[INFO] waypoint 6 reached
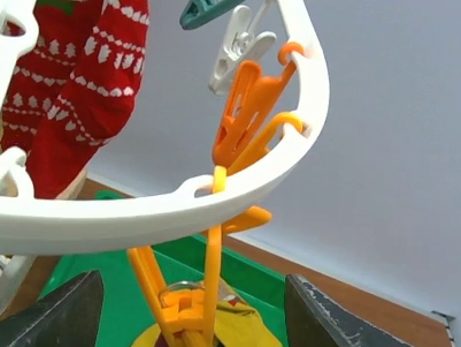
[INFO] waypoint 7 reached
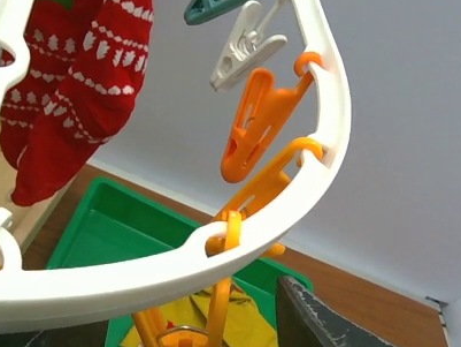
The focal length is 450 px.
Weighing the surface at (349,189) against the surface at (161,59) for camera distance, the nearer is the surface at (161,59).
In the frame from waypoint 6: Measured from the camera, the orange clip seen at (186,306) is 0.151 m away.
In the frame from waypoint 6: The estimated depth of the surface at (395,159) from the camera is 0.722 m.
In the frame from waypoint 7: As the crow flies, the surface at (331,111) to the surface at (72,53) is 0.258 m.
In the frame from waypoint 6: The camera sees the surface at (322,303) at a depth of 0.113 m.
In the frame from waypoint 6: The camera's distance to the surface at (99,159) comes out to 0.742 m.
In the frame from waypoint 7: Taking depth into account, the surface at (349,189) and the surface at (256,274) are 0.221 m apart.
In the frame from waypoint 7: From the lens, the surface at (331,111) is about 0.180 m away.
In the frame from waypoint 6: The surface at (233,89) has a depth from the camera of 0.255 m.
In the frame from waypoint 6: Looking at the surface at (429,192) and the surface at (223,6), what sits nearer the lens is the surface at (223,6).
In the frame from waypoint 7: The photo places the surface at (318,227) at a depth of 0.829 m.
